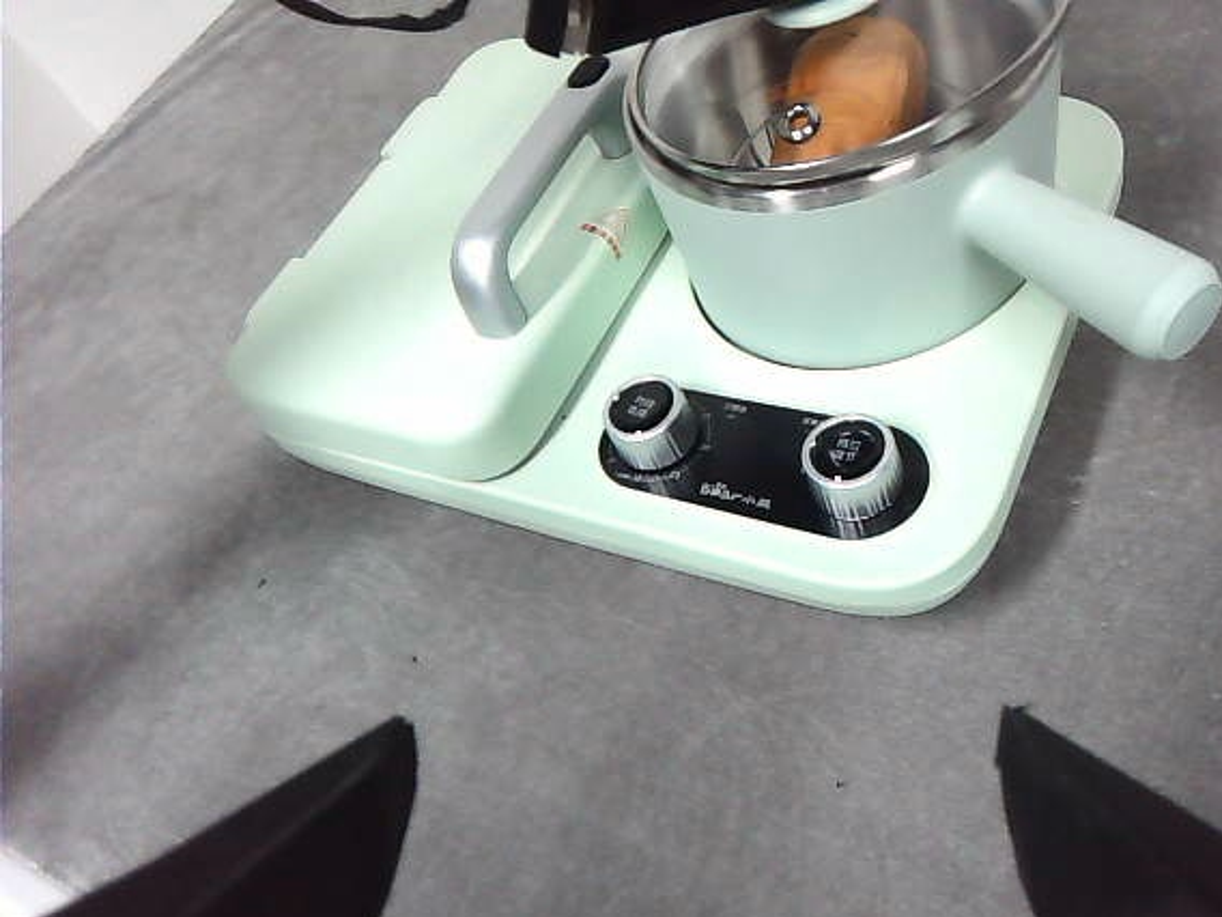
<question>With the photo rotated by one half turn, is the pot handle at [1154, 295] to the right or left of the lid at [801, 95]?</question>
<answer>left</answer>
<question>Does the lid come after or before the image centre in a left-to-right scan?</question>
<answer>after</answer>
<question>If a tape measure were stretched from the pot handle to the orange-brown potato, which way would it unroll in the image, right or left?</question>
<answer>left</answer>
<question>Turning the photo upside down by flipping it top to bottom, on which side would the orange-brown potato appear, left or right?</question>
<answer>right</answer>
